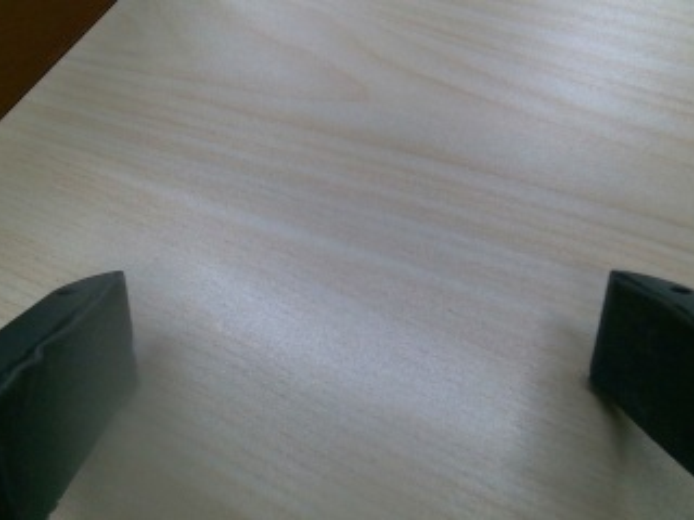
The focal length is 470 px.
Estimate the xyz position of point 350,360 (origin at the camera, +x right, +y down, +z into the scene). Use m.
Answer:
(0.001, 0.021, 0.099)

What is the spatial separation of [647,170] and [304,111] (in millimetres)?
90

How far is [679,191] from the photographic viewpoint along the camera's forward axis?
121 mm

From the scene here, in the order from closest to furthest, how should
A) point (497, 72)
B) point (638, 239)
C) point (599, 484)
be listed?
point (599, 484) < point (638, 239) < point (497, 72)

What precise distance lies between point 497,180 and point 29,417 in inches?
4.25

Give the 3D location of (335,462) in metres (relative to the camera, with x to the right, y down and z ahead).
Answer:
(-0.002, 0.039, 0.090)

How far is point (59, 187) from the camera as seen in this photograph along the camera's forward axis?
0.375ft

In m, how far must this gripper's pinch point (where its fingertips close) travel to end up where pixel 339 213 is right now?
0.018

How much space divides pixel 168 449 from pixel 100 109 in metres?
0.093

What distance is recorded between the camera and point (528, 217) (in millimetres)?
116

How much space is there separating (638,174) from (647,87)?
32 mm

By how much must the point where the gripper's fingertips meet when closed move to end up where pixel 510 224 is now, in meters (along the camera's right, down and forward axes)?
(0.037, -0.015, 0.003)

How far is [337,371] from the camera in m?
0.098

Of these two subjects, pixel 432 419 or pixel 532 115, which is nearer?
pixel 432 419

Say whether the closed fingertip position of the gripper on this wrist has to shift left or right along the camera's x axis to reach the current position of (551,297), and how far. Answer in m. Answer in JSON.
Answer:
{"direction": "right", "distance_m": 0.043}

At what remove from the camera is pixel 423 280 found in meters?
0.108

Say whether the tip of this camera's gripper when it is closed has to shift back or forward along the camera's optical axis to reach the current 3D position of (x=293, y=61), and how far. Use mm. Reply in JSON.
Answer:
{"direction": "forward", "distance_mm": 23}

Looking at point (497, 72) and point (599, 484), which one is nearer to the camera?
point (599, 484)

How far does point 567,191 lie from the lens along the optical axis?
12.0cm

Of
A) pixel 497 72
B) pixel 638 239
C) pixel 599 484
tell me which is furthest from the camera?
pixel 497 72

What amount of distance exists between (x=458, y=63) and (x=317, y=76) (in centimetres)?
4.1

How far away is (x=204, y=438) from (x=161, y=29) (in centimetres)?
12.0

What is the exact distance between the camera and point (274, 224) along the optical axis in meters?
0.113

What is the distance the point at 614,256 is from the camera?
0.112 metres

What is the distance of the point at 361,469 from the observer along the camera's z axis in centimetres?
9.0

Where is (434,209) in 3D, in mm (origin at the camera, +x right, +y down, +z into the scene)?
(21, -12, 116)

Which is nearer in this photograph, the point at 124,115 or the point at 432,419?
the point at 432,419
